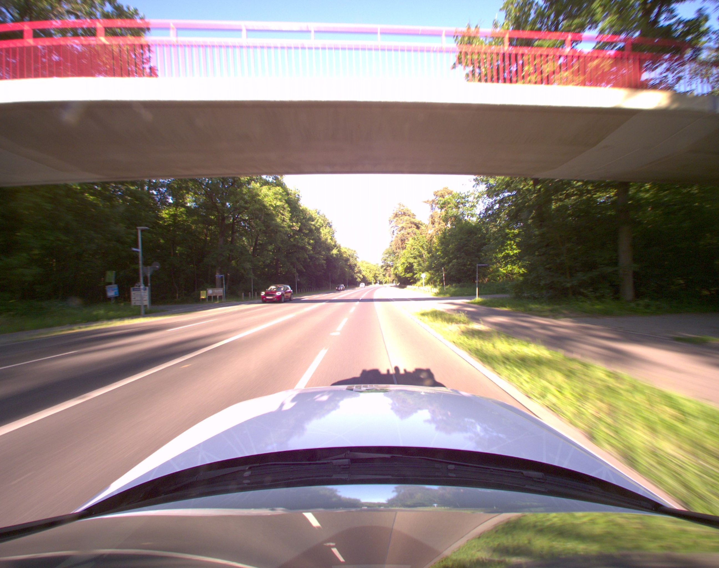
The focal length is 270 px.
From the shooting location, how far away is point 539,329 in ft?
27.5

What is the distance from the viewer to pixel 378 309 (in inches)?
637

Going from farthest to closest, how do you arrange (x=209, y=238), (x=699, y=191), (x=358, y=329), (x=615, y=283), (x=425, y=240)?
(x=425, y=240) → (x=209, y=238) → (x=699, y=191) → (x=615, y=283) → (x=358, y=329)

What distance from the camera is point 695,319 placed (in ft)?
29.6

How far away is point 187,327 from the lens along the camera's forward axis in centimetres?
1006

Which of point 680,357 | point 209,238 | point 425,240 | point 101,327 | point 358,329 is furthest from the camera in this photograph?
point 425,240

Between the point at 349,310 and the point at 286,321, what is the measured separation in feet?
16.3

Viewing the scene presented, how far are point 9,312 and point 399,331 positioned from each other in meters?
18.8

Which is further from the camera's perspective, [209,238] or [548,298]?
[209,238]

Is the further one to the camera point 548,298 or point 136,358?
point 548,298

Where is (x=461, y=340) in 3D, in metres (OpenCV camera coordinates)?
(2.54, 1.51, 7.04)

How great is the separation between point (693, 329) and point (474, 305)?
10154 millimetres

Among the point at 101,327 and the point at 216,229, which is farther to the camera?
the point at 216,229

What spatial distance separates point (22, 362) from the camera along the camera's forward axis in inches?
218

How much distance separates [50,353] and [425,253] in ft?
191

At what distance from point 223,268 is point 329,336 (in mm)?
27528

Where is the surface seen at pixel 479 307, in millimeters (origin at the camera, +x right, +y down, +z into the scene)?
(6838, 1471, 15995)

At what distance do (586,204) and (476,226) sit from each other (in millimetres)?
20767

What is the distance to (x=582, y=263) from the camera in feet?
49.2

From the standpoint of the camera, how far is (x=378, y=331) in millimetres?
8796

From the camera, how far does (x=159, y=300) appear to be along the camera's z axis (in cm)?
3101

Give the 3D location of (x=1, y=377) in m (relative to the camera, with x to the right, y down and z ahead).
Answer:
(-6.23, 1.61, 4.62)

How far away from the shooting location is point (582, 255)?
13.9m
